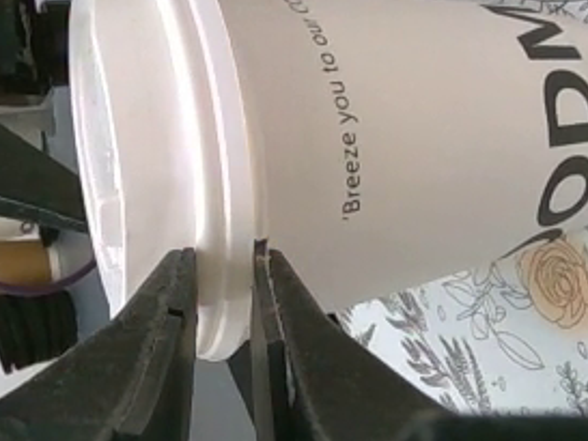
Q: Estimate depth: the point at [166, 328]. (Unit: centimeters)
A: about 10.5 cm
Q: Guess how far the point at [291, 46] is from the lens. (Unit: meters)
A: about 0.165 m
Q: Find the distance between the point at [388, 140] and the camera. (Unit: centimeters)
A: about 17.1 cm
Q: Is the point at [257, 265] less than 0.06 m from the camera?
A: nope
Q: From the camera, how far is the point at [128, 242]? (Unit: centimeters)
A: about 15.3 cm
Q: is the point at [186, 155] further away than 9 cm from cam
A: yep
